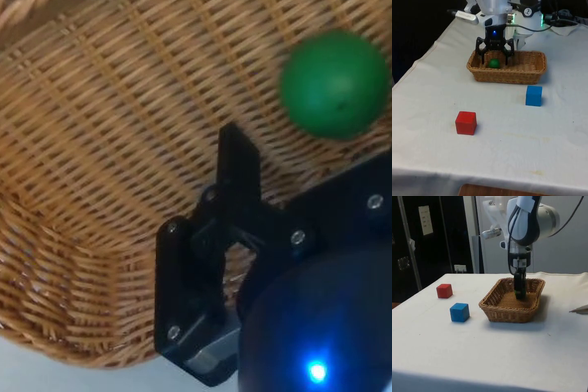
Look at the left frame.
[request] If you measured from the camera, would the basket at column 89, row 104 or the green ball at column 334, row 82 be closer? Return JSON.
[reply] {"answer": "green ball"}
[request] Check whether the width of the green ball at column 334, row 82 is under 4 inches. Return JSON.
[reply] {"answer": true}
